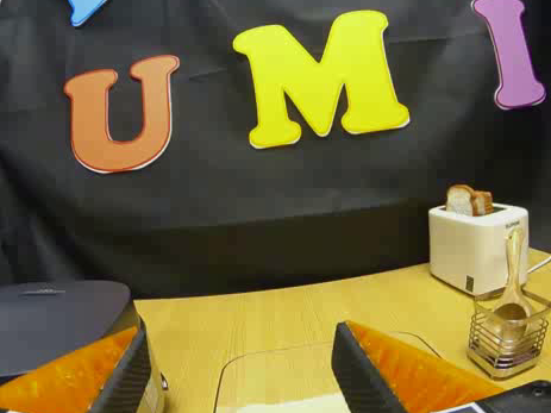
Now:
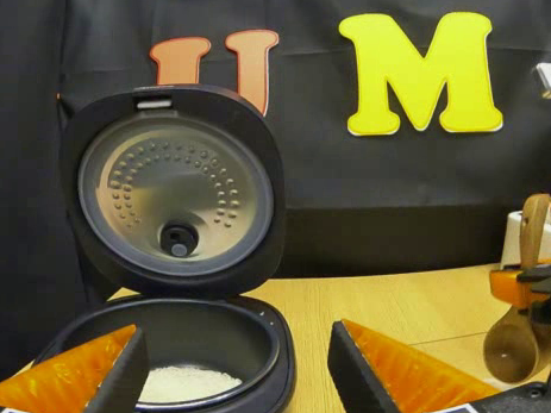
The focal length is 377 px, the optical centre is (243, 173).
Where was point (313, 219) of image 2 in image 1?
[228, 235]
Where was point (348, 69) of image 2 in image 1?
[245, 84]
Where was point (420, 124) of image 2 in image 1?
[322, 129]
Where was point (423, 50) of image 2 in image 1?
[317, 55]
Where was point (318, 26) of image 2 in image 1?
[215, 45]
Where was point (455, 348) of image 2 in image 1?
hidden
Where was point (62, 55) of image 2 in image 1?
out of view
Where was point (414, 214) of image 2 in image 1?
[329, 221]
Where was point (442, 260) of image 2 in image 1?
[363, 264]
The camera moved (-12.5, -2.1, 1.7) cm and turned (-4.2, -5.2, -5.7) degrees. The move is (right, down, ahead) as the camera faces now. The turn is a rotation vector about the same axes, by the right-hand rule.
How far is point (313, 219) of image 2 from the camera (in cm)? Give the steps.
Match in image 1: (228, 235)
Lens distortion: too large to triangulate
Estimated depth: about 80.3 cm
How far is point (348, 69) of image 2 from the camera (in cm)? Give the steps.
Match in image 1: (245, 84)
Lens distortion: too large to triangulate
Estimated depth: about 75.9 cm
